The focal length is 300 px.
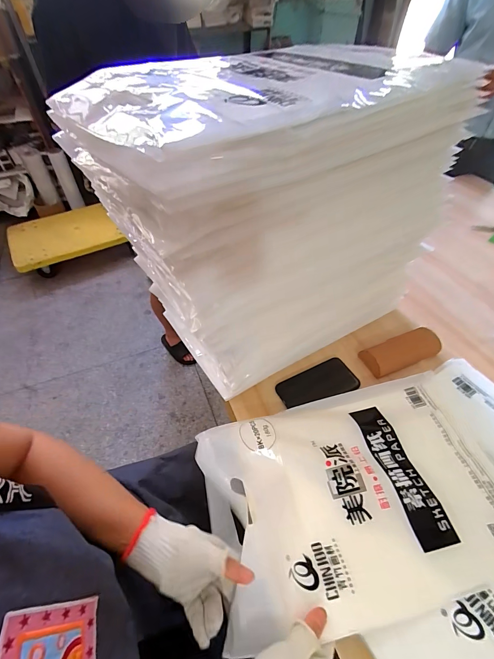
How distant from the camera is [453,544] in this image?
0.385 metres

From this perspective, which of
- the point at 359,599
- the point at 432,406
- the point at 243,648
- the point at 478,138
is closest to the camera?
the point at 243,648

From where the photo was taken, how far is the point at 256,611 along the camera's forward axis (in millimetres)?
320

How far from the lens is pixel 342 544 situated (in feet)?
1.251

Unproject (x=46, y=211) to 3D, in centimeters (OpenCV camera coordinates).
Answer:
(-147.1, -85.7, 220.0)

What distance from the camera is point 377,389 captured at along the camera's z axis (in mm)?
545

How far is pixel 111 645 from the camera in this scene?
0.228 metres

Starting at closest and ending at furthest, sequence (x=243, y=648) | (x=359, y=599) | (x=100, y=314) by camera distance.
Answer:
(x=243, y=648) < (x=359, y=599) < (x=100, y=314)

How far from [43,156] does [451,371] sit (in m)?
2.625

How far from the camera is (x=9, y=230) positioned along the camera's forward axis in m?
1.991

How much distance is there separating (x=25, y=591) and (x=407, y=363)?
635 millimetres

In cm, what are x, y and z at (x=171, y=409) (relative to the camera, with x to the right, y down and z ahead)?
(-35.2, 37.4, 137.8)

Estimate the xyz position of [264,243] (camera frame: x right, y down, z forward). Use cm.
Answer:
(1.8, -8.9, 32.1)

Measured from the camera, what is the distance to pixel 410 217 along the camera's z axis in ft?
1.525

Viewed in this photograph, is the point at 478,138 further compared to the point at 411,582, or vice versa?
the point at 478,138

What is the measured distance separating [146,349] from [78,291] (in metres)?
0.619

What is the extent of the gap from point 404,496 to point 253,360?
0.282 metres

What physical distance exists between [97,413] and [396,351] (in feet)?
4.221

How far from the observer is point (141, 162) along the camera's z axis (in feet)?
0.747

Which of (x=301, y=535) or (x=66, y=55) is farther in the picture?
(x=66, y=55)

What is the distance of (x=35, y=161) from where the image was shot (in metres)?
2.073

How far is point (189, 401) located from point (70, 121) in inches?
48.17

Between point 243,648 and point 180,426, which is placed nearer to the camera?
point 243,648
